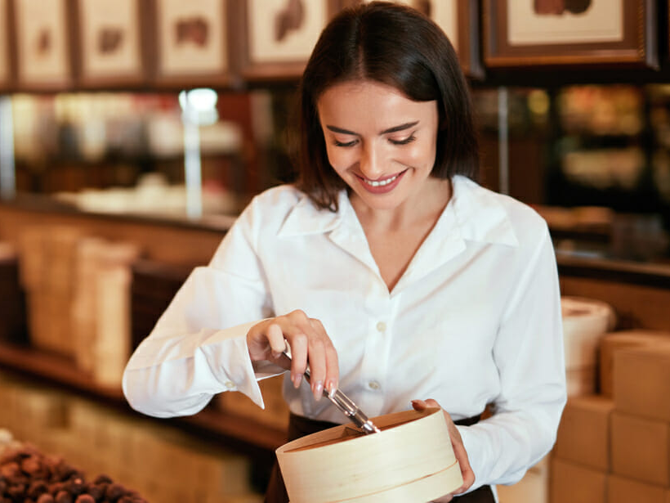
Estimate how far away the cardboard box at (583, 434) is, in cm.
212.1
